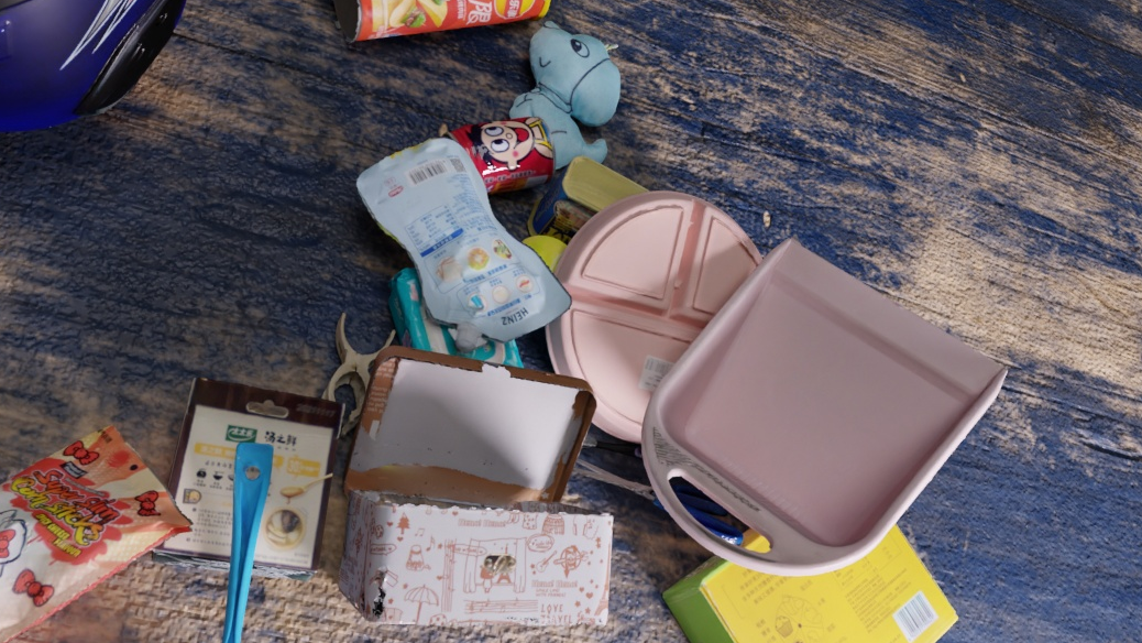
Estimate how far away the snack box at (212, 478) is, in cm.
73.7
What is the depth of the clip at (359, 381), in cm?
81.5
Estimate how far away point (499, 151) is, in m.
0.907
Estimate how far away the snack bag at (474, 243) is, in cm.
84.6
